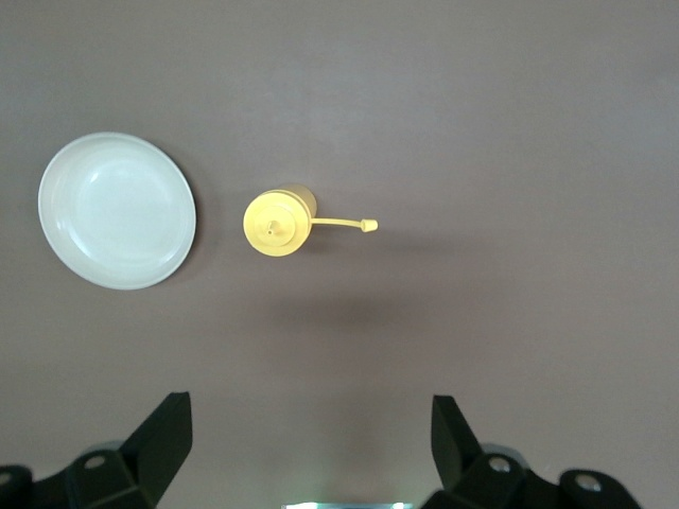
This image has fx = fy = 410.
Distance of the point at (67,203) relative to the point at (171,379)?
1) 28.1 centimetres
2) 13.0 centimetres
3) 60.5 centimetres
1) 28.1 centimetres
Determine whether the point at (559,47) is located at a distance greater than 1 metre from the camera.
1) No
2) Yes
1) No
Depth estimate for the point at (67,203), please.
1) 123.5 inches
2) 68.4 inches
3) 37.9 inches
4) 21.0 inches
4) 21.0 inches
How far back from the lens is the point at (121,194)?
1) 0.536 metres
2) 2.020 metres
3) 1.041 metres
1) 0.536 metres
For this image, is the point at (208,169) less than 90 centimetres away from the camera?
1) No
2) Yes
2) Yes
